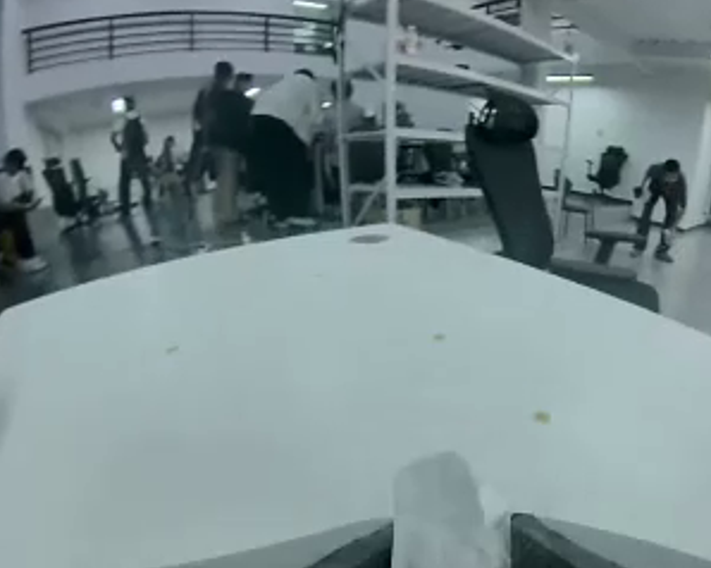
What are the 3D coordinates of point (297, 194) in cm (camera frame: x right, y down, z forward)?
(-54.6, -81.9, 343.1)

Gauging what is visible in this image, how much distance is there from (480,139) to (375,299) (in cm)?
91.4

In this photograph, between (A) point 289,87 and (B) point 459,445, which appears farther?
(A) point 289,87

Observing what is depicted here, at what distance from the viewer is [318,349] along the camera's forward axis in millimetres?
245

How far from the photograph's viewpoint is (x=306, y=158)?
335.2cm

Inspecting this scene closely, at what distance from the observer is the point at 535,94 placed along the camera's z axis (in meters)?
2.56

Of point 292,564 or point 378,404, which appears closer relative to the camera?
point 292,564

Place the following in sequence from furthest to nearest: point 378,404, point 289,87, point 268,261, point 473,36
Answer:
point 289,87
point 473,36
point 268,261
point 378,404

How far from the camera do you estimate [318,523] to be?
119mm

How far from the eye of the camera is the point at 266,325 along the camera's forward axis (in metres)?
0.29

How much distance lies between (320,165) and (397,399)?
3.58 metres

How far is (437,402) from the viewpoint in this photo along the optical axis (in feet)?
0.58

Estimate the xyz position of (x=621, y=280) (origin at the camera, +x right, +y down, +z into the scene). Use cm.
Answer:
(64.3, -3.0, 72.8)

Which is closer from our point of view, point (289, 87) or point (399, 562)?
point (399, 562)

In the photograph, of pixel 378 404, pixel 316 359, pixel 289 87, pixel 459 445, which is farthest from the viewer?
pixel 289 87

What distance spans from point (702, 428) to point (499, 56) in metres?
3.69

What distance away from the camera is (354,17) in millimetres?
2250

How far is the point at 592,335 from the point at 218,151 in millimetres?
3653

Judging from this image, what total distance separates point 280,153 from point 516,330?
11.083 feet

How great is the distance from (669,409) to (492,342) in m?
0.12

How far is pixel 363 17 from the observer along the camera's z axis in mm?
2244

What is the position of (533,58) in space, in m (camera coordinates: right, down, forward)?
(1.454, -2.124, 2.806)

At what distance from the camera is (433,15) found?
2.14 m
